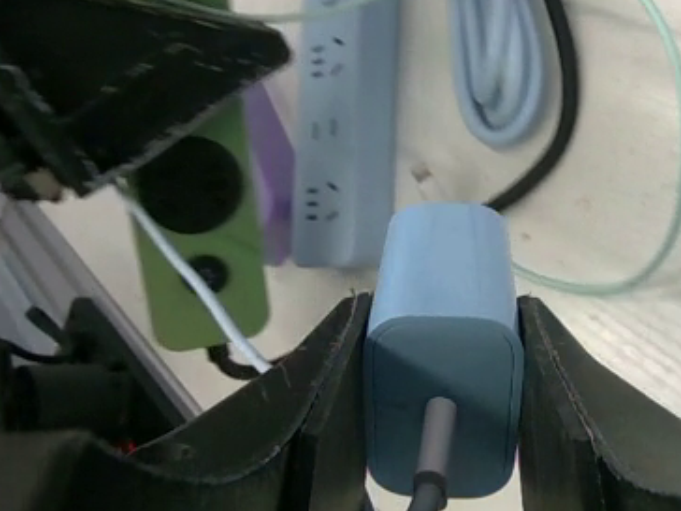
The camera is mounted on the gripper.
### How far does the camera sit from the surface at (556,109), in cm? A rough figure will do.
28

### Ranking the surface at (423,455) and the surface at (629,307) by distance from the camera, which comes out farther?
surface at (629,307)

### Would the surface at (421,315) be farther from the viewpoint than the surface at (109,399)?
no

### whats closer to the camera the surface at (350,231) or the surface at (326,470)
surface at (326,470)

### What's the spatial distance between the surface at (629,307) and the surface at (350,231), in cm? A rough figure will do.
13

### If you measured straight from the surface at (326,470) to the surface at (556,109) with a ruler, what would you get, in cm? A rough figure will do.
23

